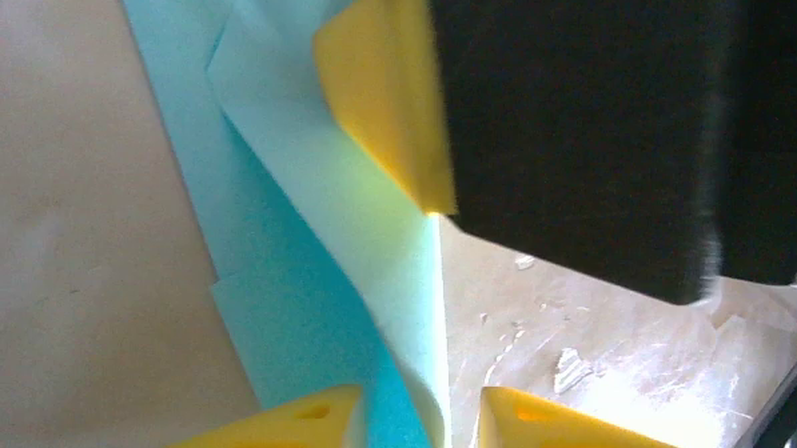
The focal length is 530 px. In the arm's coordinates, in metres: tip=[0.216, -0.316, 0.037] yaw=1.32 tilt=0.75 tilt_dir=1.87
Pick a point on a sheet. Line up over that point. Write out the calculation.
Sheet: at (294, 323)
Where the gripper would land: (355, 373)
Error right in the image ≈ -0.013 m
Error up in the image ≈ 0.013 m
Image right, in the arm's axes = (cos(yaw), sin(yaw)) = (cos(1.32), sin(1.32)) = (0.248, 0.969)
Image up, in the arm's axes = (-sin(yaw), cos(yaw)) = (-0.969, 0.248)
Move = error right × image right + error up × image up = -0.013 × (0.248, 0.969) + 0.013 × (-0.969, 0.248) = (-0.016, -0.009) m
New position = tip + move = (0.216, -0.316) + (-0.016, -0.009) = (0.200, -0.325) m
Distance to move = √((-0.016)² + (-0.009)²) = 0.018 m
Lined up before moving (within 0.02 m)? 0.018 < 0.02, so yes
